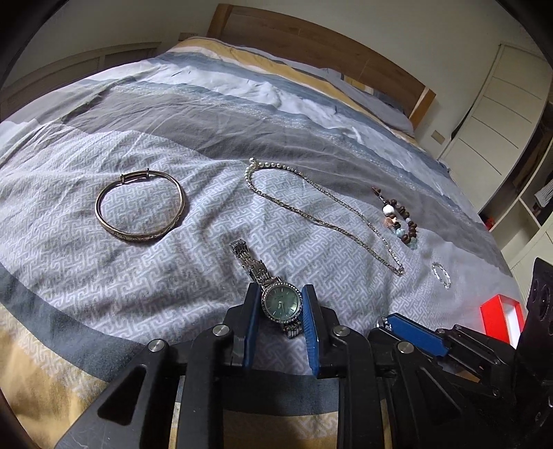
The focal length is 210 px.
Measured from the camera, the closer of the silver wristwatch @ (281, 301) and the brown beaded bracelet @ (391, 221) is the silver wristwatch.
